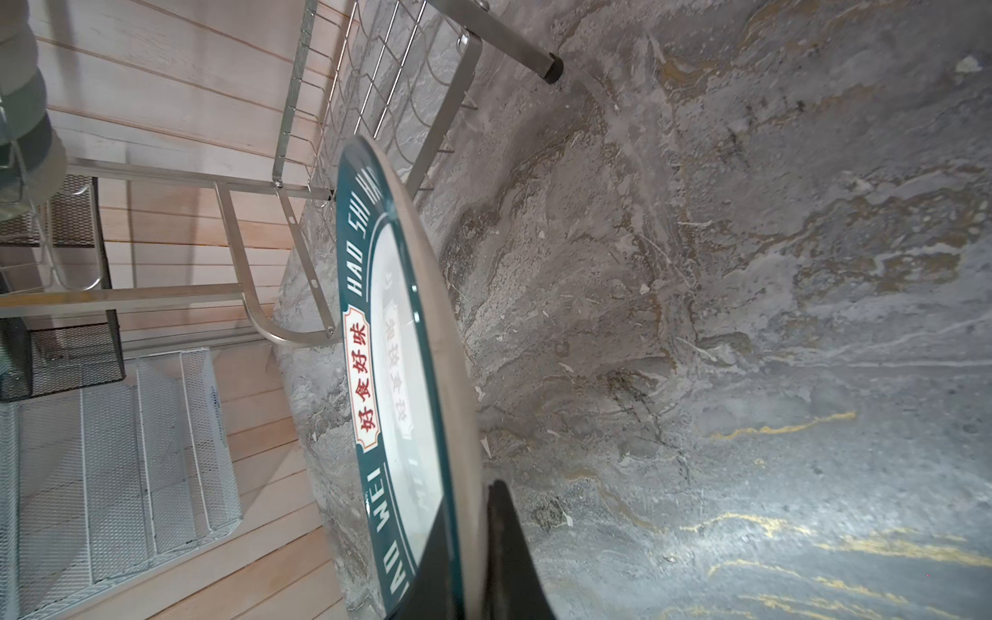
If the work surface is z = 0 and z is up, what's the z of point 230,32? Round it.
Approximately 13 cm
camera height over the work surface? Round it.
Approximately 24 cm
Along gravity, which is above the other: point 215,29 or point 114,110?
Point 114,110
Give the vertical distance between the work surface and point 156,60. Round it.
Approximately 19 cm
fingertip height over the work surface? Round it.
Approximately 18 cm
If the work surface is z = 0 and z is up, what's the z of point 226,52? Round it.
Approximately 13 cm
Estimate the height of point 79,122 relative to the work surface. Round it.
Approximately 26 cm
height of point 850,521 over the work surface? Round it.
Approximately 0 cm
